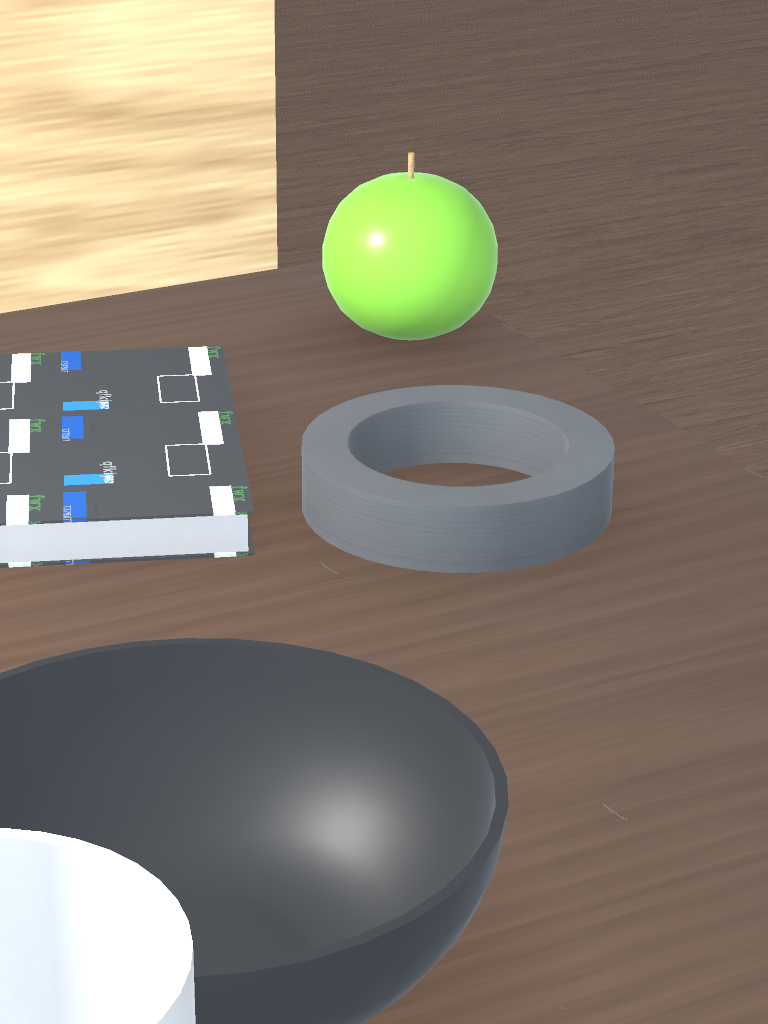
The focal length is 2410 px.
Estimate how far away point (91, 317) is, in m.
1.007
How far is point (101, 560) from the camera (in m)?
0.791
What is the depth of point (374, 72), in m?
4.796
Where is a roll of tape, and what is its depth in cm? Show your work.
Pixel: (457, 515)
Opposite edges: (302, 479), (612, 479)
Size in pixels = 612 − 302 = 310 px
Physical size ≈ 10.5 cm
Distance = focal length × physical size ÷ size in pixels = 2410 × 10.5 ÷ 310 = 81.6 cm
